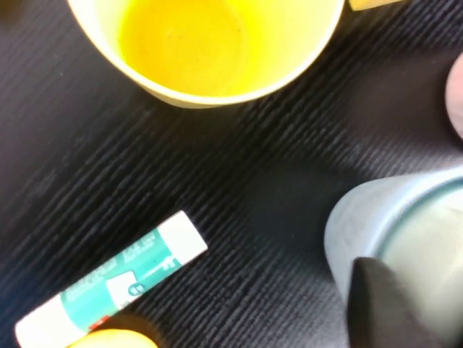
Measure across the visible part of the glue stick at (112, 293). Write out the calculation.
Real span ≈ 2.0 cm
Opposite edges: (95, 269), (122, 308)
Span in the image = √((122 − 95)² + (308 − 269)²) = 47 px
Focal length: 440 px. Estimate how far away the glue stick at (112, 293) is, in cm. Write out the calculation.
Distance from the camera = focal length × real span / span in the image = 440 × 2.0 / 47 = 18.7 cm
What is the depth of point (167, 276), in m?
0.21
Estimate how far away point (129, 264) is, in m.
0.18
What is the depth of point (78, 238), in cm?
20.3
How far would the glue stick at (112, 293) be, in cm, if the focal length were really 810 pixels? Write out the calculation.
Distance from the camera = focal length × real span / span in the image = 810 × 2.0 / 47 = 34.5 cm
